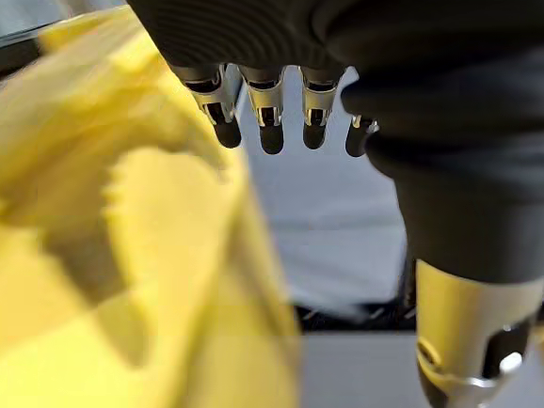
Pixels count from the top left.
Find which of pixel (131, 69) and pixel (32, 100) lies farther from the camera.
pixel (131, 69)
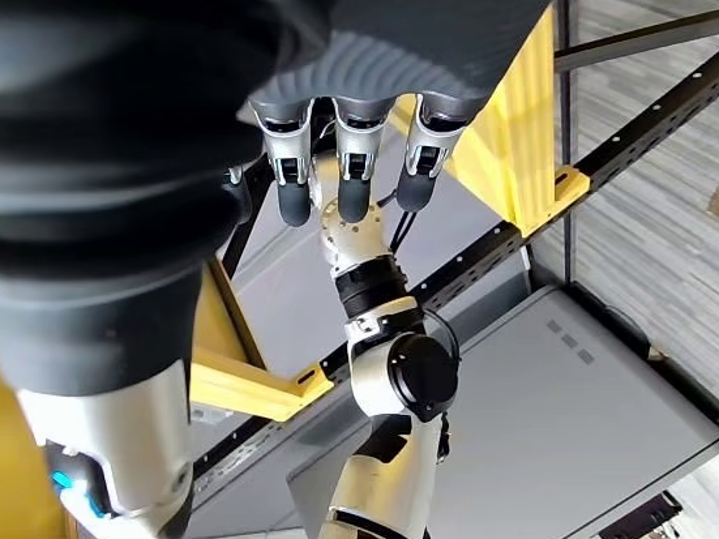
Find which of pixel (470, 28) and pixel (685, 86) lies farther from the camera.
pixel (685, 86)
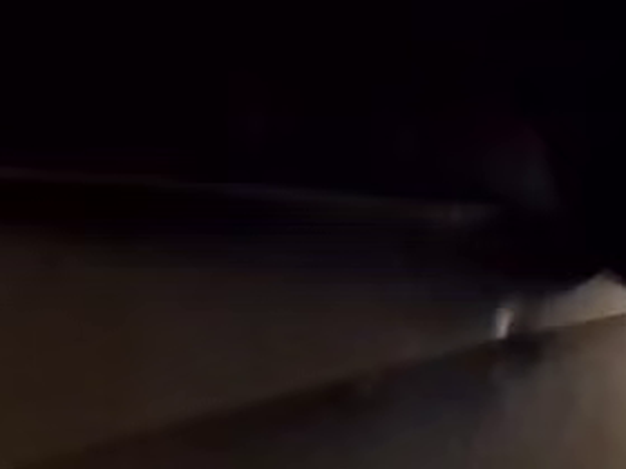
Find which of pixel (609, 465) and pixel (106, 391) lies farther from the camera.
pixel (609, 465)
